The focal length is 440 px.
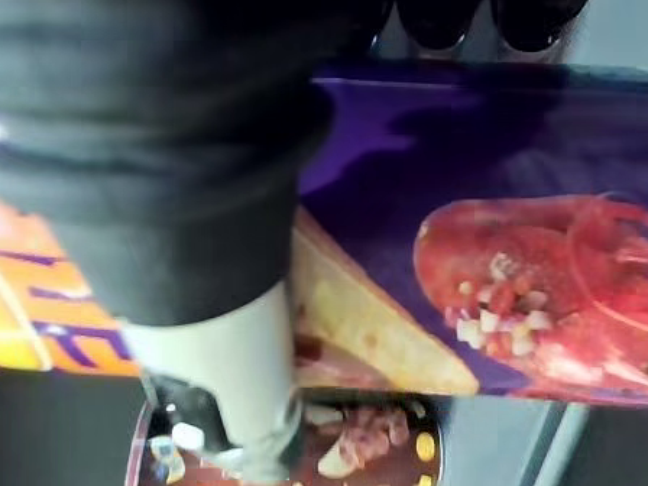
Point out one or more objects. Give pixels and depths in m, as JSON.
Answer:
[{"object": "purple can", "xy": [576, 291], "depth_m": 0.079}]

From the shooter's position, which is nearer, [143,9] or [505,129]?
[143,9]

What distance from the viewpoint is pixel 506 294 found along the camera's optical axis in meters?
0.081

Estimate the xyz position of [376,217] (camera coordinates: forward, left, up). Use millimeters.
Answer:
(81, -10, 5)

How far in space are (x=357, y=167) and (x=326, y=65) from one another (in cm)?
2.0

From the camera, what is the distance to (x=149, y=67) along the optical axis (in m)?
0.044

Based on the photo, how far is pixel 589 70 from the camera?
8.1 centimetres

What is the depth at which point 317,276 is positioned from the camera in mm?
85

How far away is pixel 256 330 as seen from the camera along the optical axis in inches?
2.70

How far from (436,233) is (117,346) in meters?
0.066

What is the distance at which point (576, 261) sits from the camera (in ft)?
0.257

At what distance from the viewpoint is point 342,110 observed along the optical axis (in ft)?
0.258

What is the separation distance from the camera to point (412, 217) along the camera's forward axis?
0.262 ft

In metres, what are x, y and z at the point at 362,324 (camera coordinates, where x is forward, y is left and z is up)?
(0.086, -0.008, -0.016)

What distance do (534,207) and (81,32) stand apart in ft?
0.237

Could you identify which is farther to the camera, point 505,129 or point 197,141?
point 505,129

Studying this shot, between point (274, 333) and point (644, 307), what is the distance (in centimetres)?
6.8
